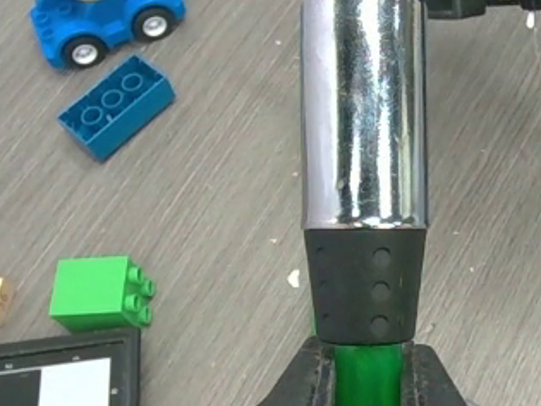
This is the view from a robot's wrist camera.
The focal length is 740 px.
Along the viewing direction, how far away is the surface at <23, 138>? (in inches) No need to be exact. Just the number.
20

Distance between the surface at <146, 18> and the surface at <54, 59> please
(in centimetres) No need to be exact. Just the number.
6

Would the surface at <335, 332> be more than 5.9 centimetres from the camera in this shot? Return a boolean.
true

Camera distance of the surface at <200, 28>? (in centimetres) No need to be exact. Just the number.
52

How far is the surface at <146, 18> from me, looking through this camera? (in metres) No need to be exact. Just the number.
0.50

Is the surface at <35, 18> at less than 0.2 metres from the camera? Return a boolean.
false

